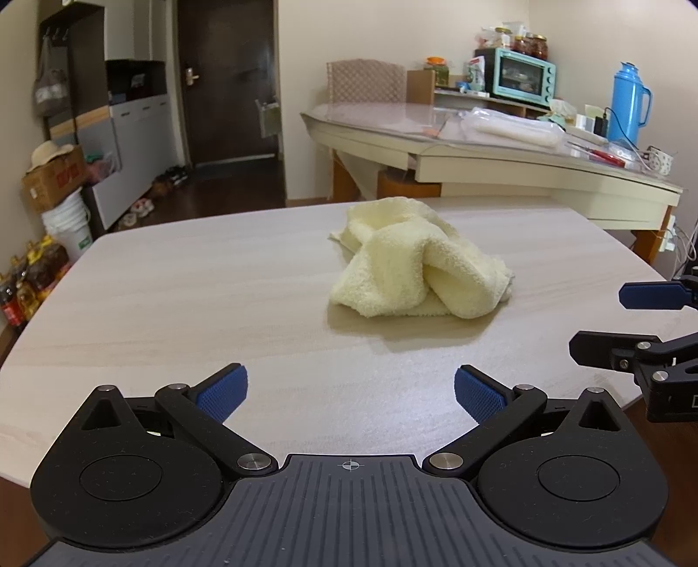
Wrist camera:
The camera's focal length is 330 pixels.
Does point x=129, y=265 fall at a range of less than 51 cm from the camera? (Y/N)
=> Y
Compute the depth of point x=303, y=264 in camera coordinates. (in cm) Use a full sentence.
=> The camera sees point x=303, y=264 at a depth of 32.5 cm.
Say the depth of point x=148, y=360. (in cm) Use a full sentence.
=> The estimated depth of point x=148, y=360 from the camera is 21.2 cm.
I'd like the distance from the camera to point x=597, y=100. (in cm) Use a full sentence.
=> In this image, the depth of point x=597, y=100 is roughly 111.5 cm.
